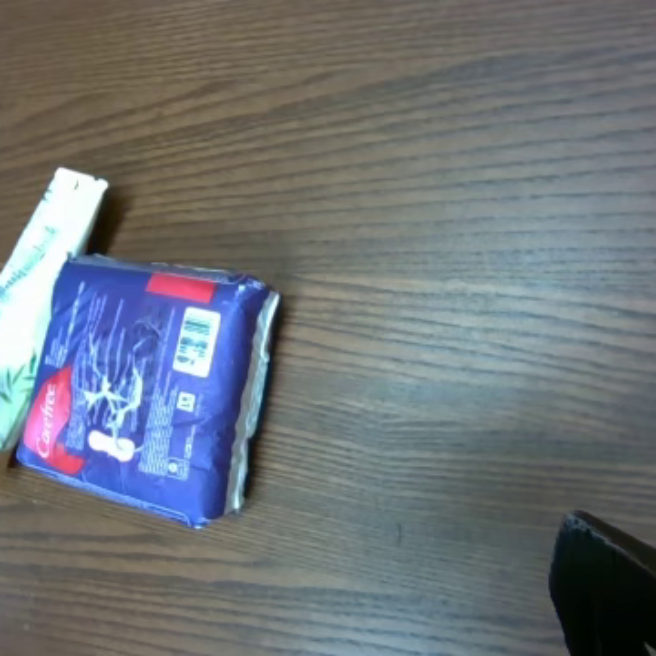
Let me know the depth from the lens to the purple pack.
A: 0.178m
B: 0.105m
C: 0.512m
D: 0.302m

D

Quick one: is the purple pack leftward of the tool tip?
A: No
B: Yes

B

